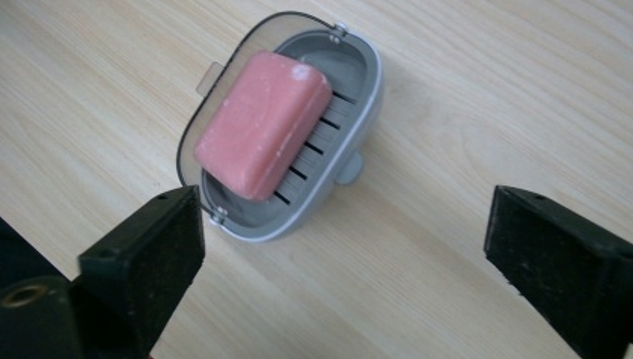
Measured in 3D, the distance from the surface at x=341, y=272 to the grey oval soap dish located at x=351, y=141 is 9.5 cm.
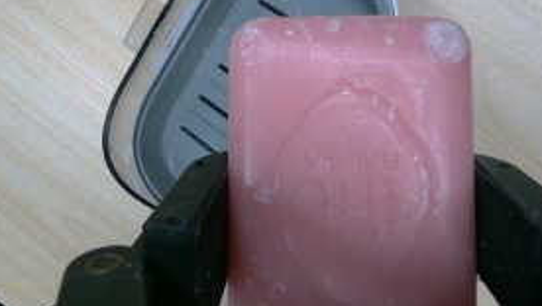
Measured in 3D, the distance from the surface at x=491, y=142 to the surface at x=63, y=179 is 22.7 cm.
